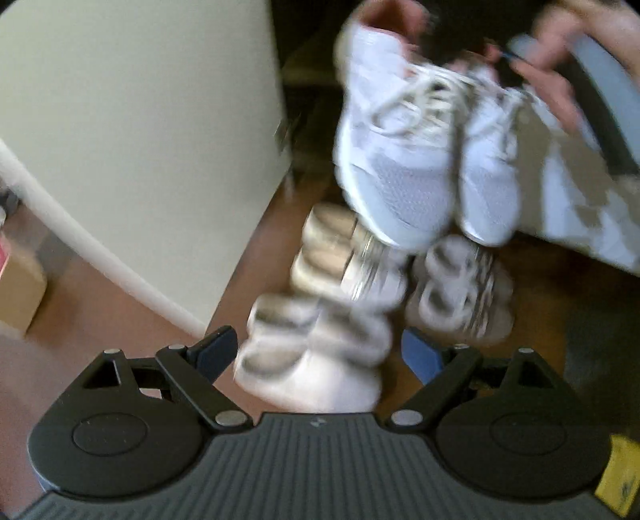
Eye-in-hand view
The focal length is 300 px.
**Question:** What's the camera depth reading for the surface at (194, 174)? I need it in cm.
**Answer:** 36.2 cm or so.

**Question:** What is the depth value of the surface at (67, 271)? I need it in cm.
**Answer:** The surface at (67, 271) sits about 67.0 cm away.

**Question:** Distance of the surface at (170, 193) from camera < 56 cm?
**Answer:** yes

